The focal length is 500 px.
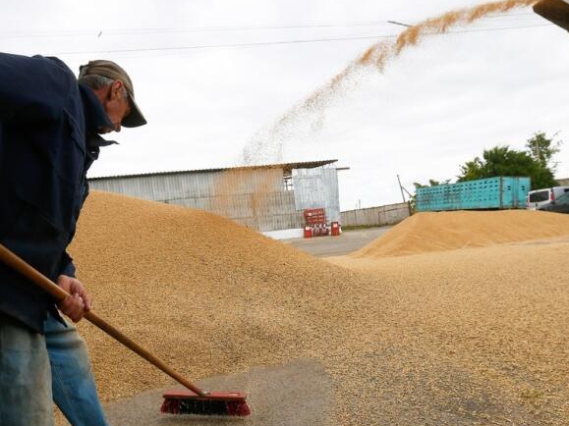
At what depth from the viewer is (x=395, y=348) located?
10.0 feet

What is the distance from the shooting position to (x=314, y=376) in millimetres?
2824

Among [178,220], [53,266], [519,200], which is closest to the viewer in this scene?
[53,266]

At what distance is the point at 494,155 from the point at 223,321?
116 ft

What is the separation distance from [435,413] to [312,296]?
79.2 inches

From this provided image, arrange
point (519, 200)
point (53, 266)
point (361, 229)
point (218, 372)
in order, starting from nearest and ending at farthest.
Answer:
point (53, 266), point (218, 372), point (519, 200), point (361, 229)

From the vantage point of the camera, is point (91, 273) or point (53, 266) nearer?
point (53, 266)

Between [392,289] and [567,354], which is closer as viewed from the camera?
[567,354]

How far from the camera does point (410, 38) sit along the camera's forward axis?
682cm

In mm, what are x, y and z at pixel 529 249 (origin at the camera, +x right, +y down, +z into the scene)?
(3180, 477, 6558)

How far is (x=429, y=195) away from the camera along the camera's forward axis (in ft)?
74.8

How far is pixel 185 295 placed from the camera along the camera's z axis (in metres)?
3.89

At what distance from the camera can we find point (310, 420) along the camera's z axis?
2287 millimetres

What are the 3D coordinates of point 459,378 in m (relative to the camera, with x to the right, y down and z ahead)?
(0.86, 0.82, 2.51)

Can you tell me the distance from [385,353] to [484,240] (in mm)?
8481

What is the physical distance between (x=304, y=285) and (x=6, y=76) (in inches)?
135

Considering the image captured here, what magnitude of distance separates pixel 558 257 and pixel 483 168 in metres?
32.6

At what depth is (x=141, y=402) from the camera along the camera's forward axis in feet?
8.90

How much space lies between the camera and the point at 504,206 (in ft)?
63.4

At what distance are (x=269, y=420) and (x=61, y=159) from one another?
158 cm

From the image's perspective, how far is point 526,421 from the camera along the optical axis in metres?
2.00

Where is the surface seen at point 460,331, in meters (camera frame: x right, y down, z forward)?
(1.10, 0.74, 3.18)
